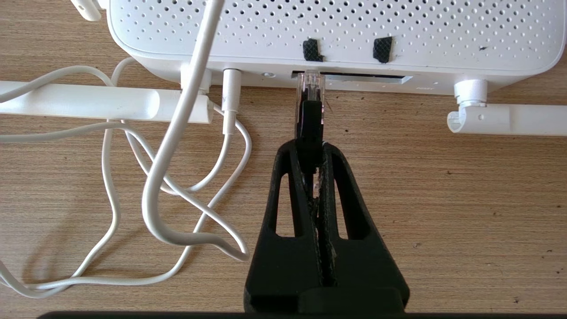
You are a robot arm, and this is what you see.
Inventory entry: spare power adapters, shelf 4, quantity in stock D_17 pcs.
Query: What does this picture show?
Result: A black gripper holds a clear plug at the edge of a white router, with white cables lying on a wood-grain surface.
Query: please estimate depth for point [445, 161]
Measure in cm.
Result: 17.3
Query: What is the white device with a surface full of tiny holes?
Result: A router.
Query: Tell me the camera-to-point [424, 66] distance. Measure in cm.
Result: 13.4
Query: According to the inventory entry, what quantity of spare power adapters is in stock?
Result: The quantity in stock is D_17 pcs.
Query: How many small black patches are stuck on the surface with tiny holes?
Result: There are two small black patches.
